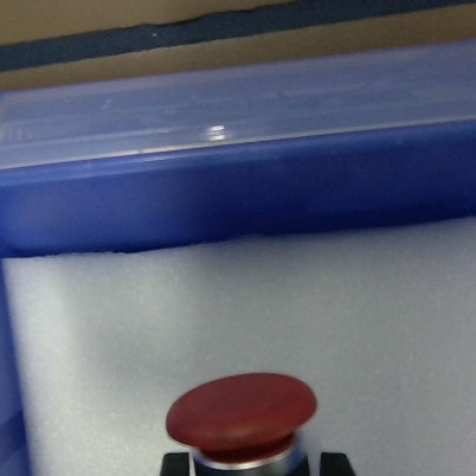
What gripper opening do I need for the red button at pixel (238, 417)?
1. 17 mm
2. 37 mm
2.
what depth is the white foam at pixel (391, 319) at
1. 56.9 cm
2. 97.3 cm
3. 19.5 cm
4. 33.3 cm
3.
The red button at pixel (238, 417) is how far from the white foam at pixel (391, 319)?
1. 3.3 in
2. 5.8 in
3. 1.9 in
1.
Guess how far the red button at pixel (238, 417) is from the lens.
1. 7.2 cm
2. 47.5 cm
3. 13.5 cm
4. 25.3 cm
3.
